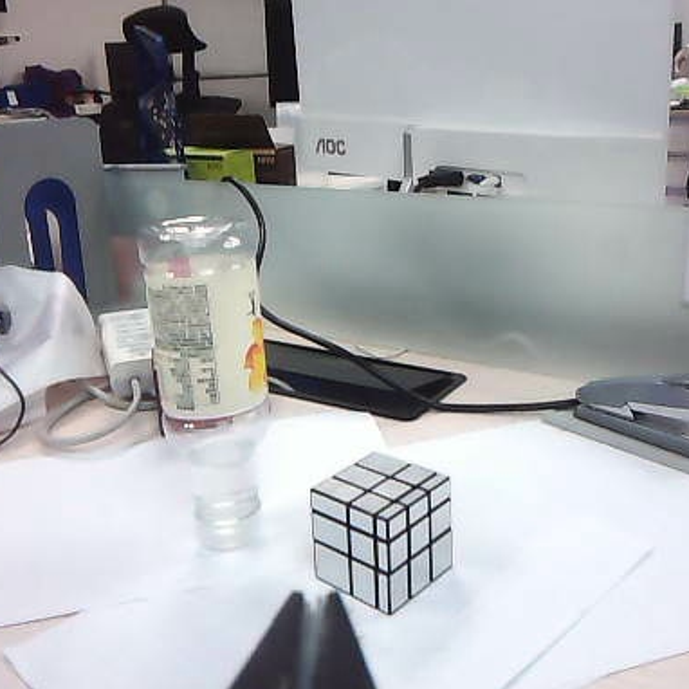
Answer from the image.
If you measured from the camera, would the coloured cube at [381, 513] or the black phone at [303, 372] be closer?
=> coloured cube
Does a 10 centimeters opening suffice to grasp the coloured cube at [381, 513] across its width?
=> Yes
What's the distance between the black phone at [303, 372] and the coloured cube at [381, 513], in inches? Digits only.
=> 13.3
